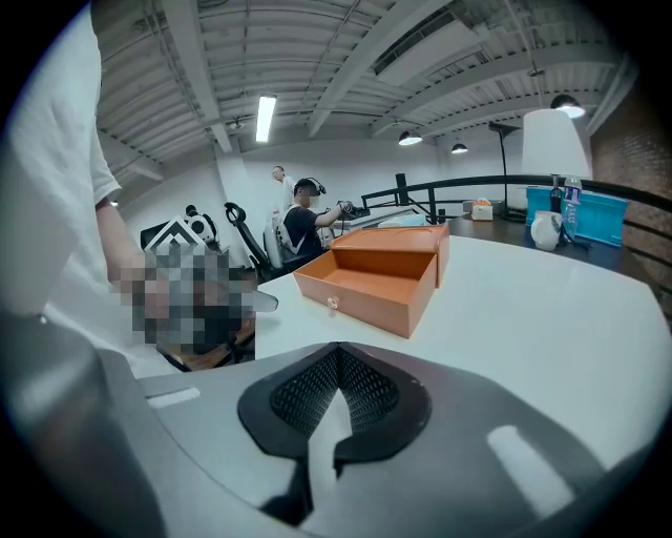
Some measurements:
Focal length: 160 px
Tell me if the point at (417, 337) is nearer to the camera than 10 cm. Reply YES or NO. NO
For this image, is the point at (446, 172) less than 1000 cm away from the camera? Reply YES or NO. YES
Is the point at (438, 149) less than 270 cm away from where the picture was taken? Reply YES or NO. NO
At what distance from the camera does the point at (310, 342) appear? ~21 cm
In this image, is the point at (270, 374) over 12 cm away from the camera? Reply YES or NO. NO
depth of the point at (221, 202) ~303 cm
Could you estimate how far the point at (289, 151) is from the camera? ~327 cm
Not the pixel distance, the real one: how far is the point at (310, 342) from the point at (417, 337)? ~14 cm
